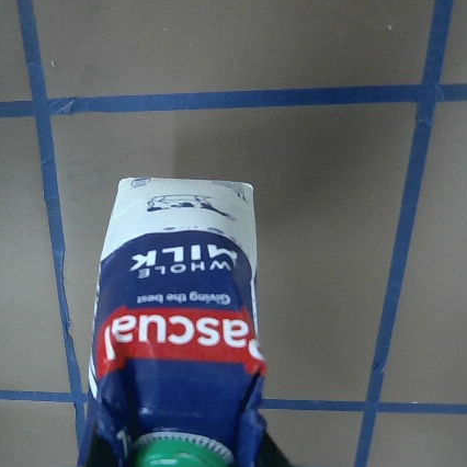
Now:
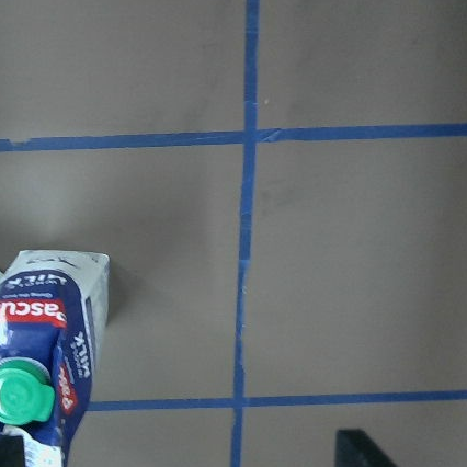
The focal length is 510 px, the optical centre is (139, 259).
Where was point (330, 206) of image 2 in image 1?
hidden
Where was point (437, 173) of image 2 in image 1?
[281, 153]
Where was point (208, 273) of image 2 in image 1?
[20, 264]
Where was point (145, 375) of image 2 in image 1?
out of view
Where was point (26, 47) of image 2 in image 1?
out of view
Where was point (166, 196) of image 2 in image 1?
out of view
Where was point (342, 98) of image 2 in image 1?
[149, 57]
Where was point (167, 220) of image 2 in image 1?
out of view
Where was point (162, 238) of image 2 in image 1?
out of view
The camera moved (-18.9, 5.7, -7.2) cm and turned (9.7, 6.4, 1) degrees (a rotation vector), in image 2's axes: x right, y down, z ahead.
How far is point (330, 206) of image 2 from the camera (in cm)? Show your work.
In image 1: hidden, so can't triangulate
Depth ≈ 42.0 cm
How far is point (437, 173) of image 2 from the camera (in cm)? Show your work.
In image 1: (281, 153)
Lens distortion: small
Corrected for the turn = (281, 153) rotated by (-9.7, -6.4, -1) degrees = (218, 240)
Shift in x = 218 − 437 = -219 px
Pixels from centre = 218 − 139 = 79 px
Depth = (focal length × move right − pixels from centre × move ahead) ÷ shift = (510 × (-18.9) − 79 × (-7.2)) ÷ (-219) = (-9639 − (-568.8)) ÷ (-219) = -9070.2 ÷ (-219) = 41.4 cm
